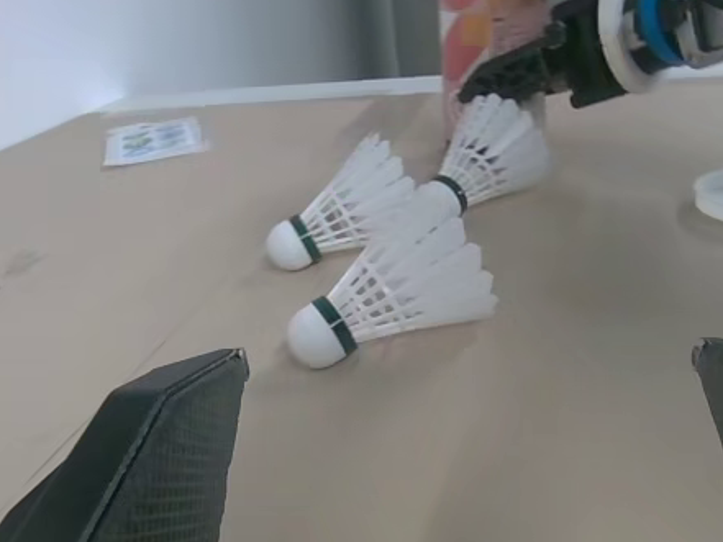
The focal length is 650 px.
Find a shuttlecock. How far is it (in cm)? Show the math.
Location: (366, 194)
Edges: (286, 269), (398, 159)
Apparent size = √((398 − 286)² + (269 − 159)²) = 157 px
Real size ≈ 8.2 cm
Depth = focal length × real size / apparent size = 650 × 8.2 / 157 = 33.9 cm
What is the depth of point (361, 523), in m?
0.186
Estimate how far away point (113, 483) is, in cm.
6.1
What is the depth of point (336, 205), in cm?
32.2
